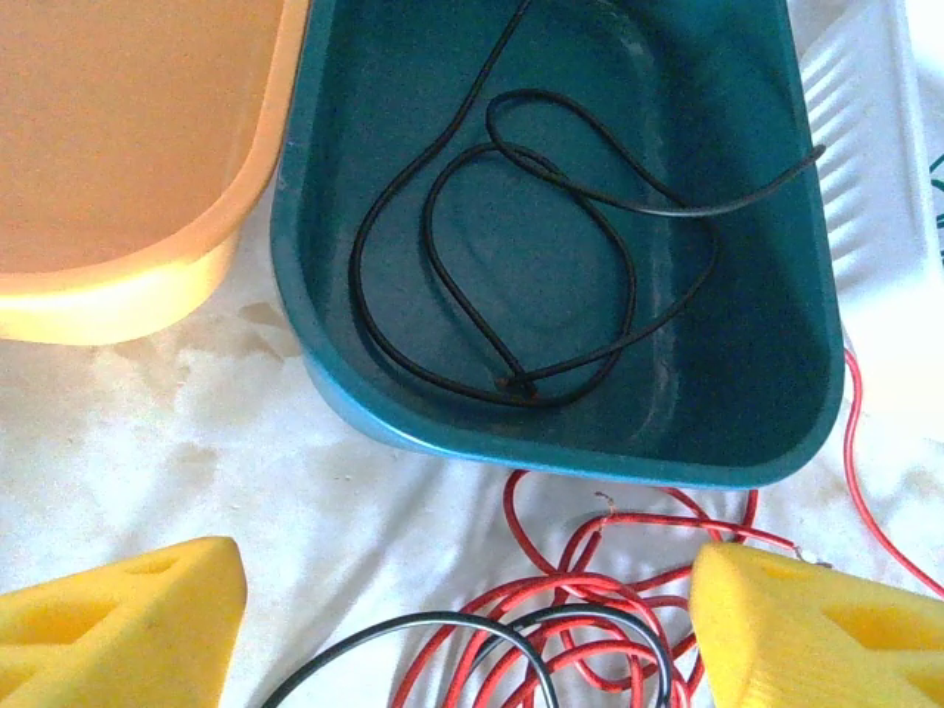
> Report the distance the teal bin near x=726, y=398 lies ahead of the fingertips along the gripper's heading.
Approximately 10.3 centimeters.
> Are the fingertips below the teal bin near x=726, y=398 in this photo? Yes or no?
Yes.
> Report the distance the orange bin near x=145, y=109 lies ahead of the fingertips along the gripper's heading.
Approximately 13.2 centimeters.
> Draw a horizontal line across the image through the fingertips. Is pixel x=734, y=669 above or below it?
Pixel x=734, y=669 appears below the fingertips in the image.
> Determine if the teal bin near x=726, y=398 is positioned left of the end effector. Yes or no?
no
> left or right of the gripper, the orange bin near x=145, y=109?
My answer: left.
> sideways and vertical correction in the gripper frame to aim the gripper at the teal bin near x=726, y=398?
To line the gripper up with the teal bin near x=726, y=398 in its own frame, it should move 8.9 centimeters to the right and 2.7 centimeters down.
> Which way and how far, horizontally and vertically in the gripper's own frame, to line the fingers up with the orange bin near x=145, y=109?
You'd move 10.4 centimeters to the left and 6.3 centimeters up.
